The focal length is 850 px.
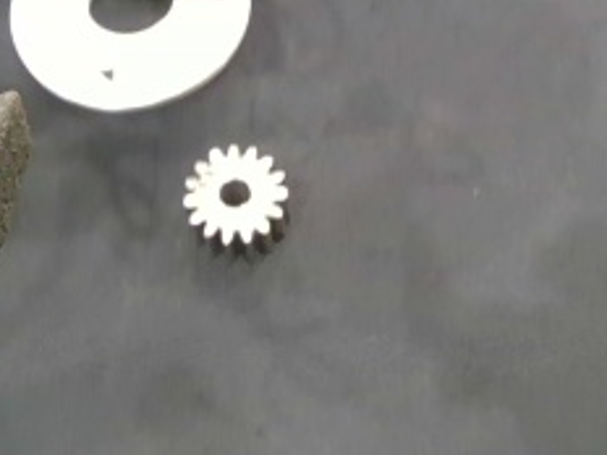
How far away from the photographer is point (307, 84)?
461 millimetres

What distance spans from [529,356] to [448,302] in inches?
1.78

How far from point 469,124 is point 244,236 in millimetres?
135

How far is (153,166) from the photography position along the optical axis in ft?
1.471

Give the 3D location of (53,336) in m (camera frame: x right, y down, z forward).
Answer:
(-0.123, 0.053, 0.421)

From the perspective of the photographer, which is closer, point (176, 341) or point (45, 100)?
point (176, 341)

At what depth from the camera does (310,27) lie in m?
0.473

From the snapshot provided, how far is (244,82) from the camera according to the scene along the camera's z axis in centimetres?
46.3

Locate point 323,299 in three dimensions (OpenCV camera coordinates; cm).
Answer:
(0.9, 3.5, 42.3)

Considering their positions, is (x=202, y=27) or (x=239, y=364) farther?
(x=202, y=27)

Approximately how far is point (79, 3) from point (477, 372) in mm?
295

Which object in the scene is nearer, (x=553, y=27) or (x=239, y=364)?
(x=239, y=364)

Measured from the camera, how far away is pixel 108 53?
46.4cm

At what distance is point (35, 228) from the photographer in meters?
0.439

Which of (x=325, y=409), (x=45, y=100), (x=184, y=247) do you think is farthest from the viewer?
(x=45, y=100)

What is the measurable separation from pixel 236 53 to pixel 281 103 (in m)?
0.041

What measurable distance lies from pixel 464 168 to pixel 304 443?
16.0 centimetres

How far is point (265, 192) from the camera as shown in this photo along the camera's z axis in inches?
16.75

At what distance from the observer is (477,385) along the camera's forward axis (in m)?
0.409

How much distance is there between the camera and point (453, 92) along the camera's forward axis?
0.458 meters

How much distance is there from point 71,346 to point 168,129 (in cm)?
12.4

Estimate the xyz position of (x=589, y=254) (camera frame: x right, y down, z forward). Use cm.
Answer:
(14.2, 1.3, 42.8)

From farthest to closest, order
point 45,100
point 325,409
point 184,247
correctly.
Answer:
point 45,100 > point 184,247 > point 325,409
